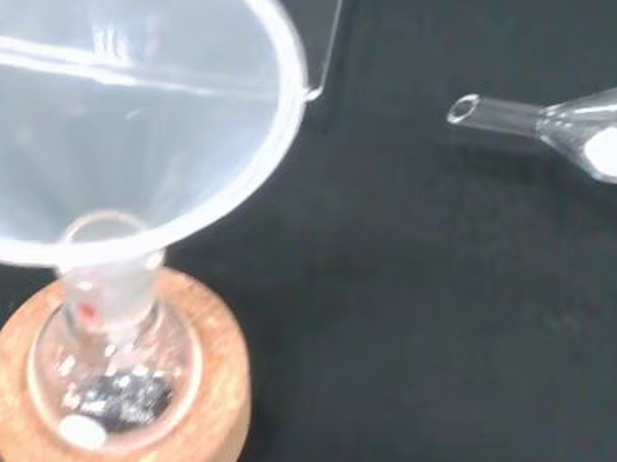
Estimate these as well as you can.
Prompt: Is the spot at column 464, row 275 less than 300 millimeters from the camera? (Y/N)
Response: N

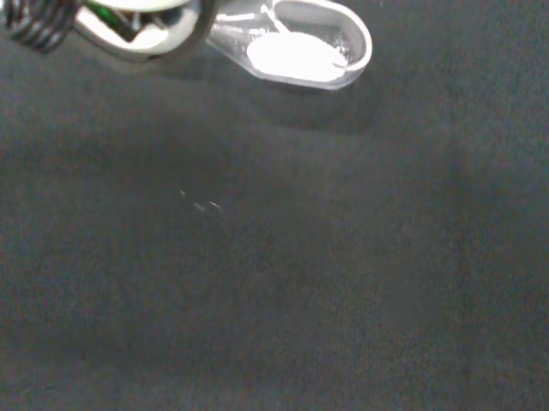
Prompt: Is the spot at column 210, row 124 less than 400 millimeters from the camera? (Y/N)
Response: Y

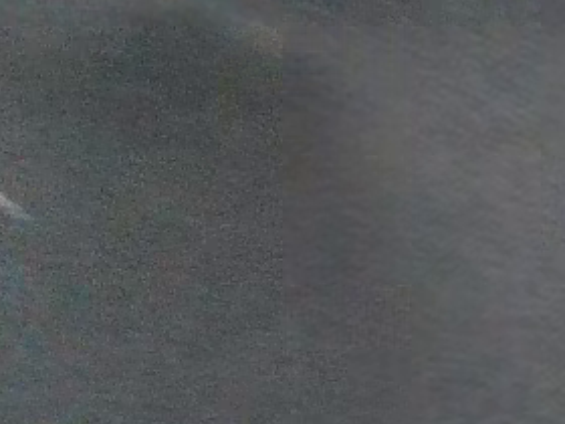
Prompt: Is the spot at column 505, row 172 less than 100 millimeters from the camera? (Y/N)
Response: N

